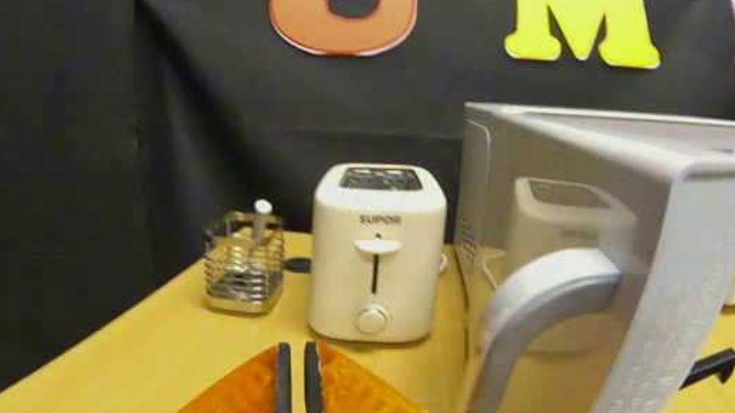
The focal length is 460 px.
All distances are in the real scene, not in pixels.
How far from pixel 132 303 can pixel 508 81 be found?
2.805 ft

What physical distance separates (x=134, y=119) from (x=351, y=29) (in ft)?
1.434

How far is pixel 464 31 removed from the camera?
753mm

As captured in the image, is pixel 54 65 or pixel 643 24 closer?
pixel 54 65

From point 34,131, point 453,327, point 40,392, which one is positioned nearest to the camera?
point 40,392

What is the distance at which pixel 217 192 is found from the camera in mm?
825

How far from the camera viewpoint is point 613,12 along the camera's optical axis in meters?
0.715

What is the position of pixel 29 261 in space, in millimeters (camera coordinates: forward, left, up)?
(565, 522, -117)

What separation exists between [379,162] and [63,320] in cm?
64.6

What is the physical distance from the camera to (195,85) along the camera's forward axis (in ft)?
2.461

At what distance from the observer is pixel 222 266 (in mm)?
452

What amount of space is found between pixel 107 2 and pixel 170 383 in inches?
27.46

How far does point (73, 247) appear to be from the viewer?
25.38 inches

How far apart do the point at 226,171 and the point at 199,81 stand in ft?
0.645

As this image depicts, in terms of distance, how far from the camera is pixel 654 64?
733 millimetres

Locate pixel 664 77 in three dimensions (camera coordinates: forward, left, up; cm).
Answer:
(73.8, -61.0, 26.6)

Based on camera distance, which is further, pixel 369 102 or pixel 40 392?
pixel 369 102

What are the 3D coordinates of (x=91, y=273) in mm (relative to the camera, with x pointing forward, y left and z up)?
(685, 476, -147)

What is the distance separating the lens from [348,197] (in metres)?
0.390

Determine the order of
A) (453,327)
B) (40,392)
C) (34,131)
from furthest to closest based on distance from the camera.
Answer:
(34,131) → (453,327) → (40,392)

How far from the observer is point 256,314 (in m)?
0.456

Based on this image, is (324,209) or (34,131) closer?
(324,209)

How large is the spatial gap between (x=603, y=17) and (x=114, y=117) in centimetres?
93.8
